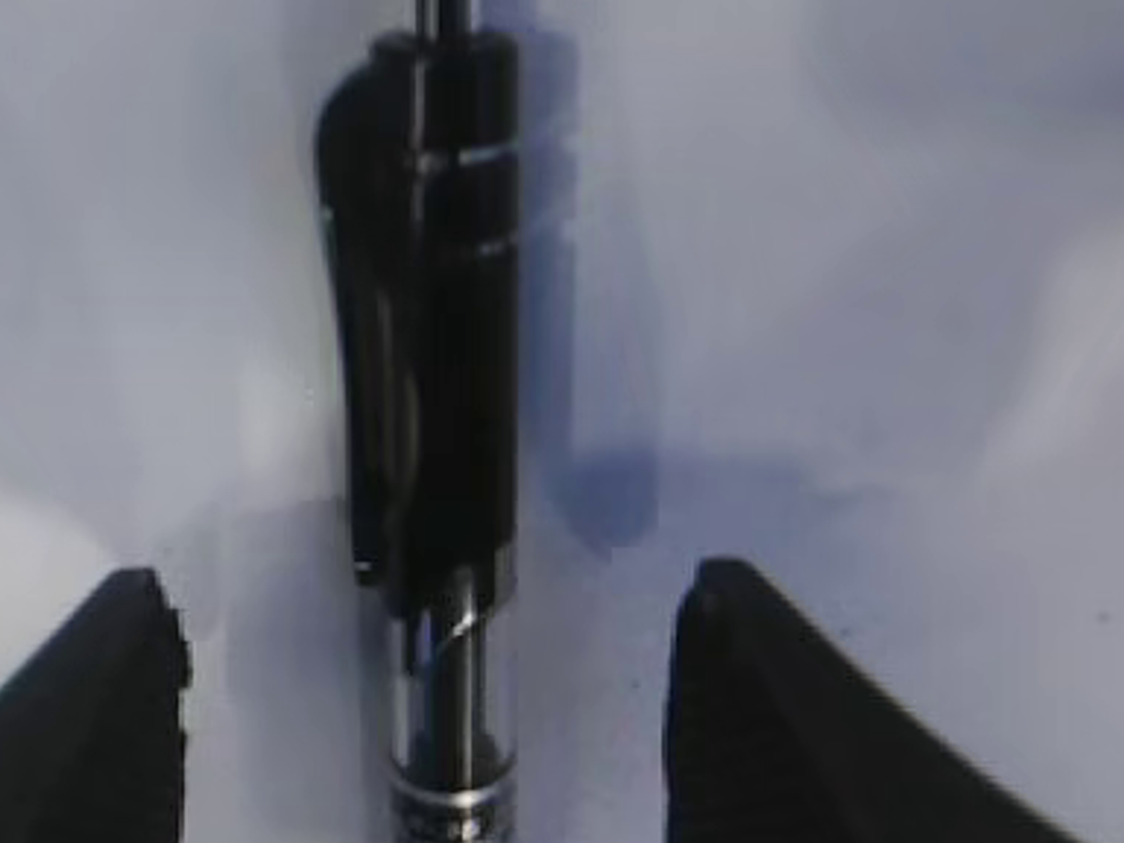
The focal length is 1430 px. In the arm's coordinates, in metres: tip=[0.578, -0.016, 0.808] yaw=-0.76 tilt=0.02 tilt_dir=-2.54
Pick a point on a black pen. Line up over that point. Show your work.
Black pen: pixel (440, 537)
Spot straight below the gripper: (416, 605)
Offset right in the image ≈ 0.002 m
Offset up in the image ≈ 0.006 m
Image right, in the arm's axes = (cos(yaw), sin(yaw)) = (cos(-0.76), sin(-0.76)) = (0.725, -0.689)
Image up, in the arm's axes = (-sin(yaw), cos(yaw)) = (0.689, 0.725)
Move = offset right × image right + offset up × image up = 0.002 × (0.725, -0.689) + 0.006 × (0.689, 0.725) = (0.006, 0.003) m
Goal = tip + move = (0.578, -0.016) + (0.006, 0.003) = (0.584, -0.013) m
Length of the move = √(0.006² + 0.003²) = 0.007 m
Lined up before the move (within 0.02 m)? 0.007 < 0.02, so yes
